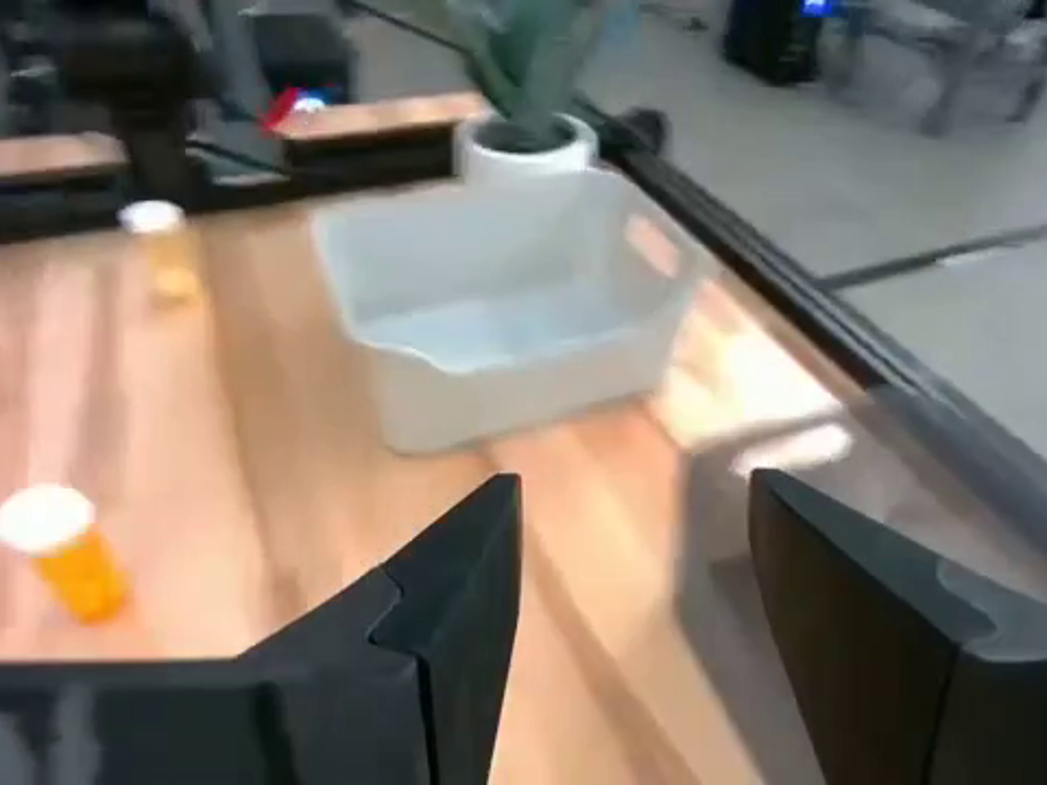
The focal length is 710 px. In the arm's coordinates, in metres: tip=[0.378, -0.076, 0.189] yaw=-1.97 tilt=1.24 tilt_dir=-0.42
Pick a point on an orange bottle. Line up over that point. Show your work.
Orange bottle: pixel (66, 544)
Spot straight below the gripper: below the picture
Error right in the picture ≈ -0.193 m
Error up in the picture ≈ 0.090 m
Picture right, in the arm's axes = (cos(yaw), sin(yaw)) = (cos(-1.97), sin(-1.97)) = (-0.389, -0.921)
Picture up, in the arm's axes = (-sin(yaw), cos(yaw)) = (0.921, -0.389)
Move = error right × picture right + error up × picture up = -0.193 × (-0.389, -0.921) + 0.090 × (0.921, -0.389) = (0.158, 0.143) m
New position = tip + move = (0.378, -0.076) + (0.158, 0.143) = (0.536, 0.067) m
Distance to move = √(0.158² + 0.143²) = 0.213 m
Lined up before the move (within 0.02 m)? 0.213 ≥ 0.02, so no
